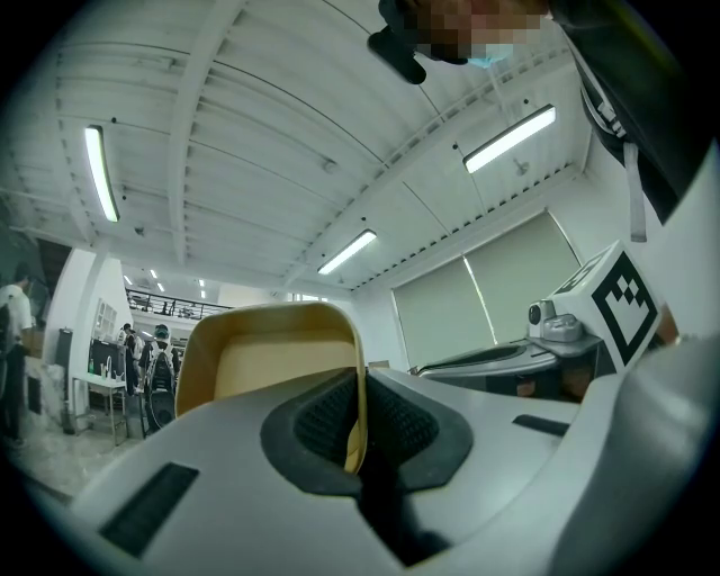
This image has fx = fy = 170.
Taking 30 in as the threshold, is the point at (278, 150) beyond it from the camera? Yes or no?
yes

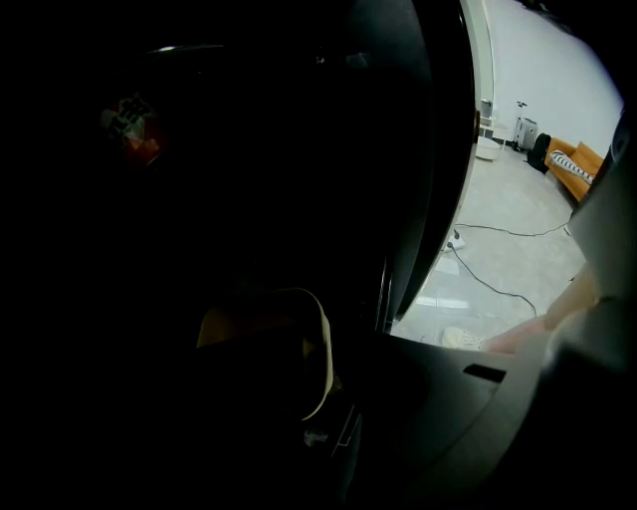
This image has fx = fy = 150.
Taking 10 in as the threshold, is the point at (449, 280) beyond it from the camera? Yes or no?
yes

